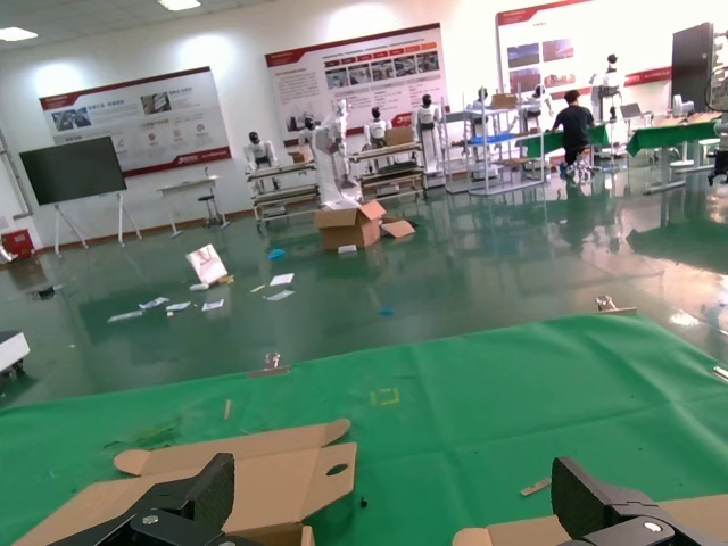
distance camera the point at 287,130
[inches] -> 241 in
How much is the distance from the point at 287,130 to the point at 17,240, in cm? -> 398 cm
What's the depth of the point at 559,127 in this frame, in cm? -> 575 cm
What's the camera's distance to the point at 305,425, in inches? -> 24 in
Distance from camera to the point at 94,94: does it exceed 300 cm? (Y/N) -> Y
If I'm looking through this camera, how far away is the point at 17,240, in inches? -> 237 in
